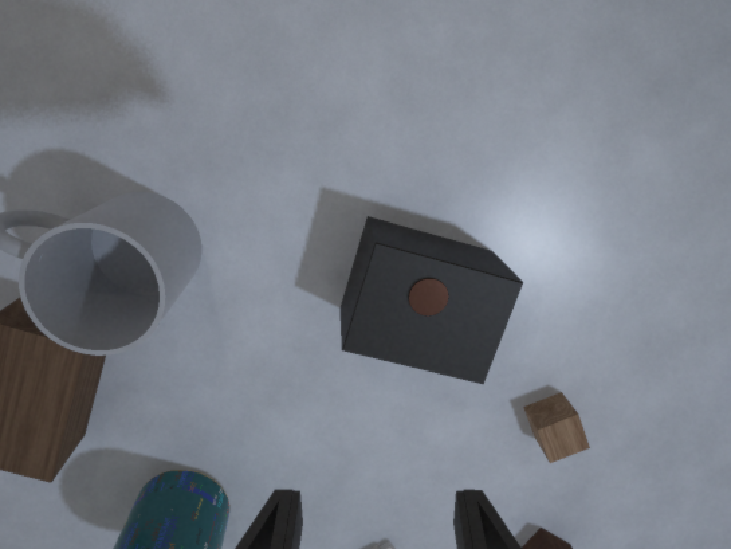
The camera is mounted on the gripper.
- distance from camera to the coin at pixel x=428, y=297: 34 centimetres
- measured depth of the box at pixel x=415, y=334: 35 centimetres
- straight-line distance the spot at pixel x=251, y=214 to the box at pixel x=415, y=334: 14 centimetres
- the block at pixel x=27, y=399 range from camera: 37 centimetres
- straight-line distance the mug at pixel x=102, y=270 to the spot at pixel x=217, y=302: 8 centimetres
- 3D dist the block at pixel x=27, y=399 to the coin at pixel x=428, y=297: 27 centimetres
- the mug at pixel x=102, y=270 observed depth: 40 centimetres
